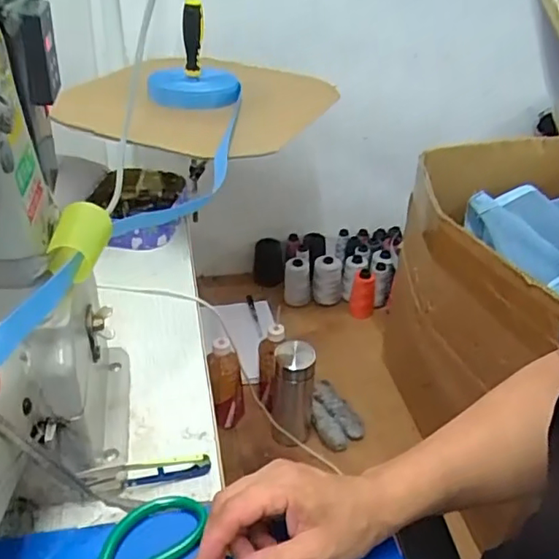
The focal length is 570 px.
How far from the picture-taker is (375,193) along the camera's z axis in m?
1.421

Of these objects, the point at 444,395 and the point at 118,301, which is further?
the point at 444,395

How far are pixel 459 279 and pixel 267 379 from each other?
46.1 cm

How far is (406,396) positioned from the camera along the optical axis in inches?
39.32

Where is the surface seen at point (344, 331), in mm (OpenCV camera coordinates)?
(152, 123, 1341)

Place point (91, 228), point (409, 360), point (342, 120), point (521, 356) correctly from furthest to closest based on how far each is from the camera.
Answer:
point (342, 120) → point (409, 360) → point (521, 356) → point (91, 228)

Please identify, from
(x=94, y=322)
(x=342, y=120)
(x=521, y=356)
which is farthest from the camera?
(x=342, y=120)

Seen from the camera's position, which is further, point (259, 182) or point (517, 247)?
point (259, 182)

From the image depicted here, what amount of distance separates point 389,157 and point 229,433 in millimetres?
736

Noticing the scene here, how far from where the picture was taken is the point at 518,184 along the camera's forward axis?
1.010 m

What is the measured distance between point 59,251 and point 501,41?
993 millimetres

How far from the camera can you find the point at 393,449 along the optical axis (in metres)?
1.064

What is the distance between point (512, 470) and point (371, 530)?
121mm

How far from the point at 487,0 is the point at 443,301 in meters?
0.614

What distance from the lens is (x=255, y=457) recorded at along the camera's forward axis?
104.7 centimetres

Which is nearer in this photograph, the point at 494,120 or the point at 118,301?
the point at 118,301

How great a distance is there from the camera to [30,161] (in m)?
0.419

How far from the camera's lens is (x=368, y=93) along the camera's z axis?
3.875ft

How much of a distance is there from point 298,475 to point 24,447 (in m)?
0.190

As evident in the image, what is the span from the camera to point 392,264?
1.334m

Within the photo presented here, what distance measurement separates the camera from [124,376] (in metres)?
0.618

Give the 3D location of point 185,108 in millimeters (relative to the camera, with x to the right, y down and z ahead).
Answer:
(-137, -250, 832)

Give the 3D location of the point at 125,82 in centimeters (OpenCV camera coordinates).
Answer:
(-25.9, -33.1, 95.6)
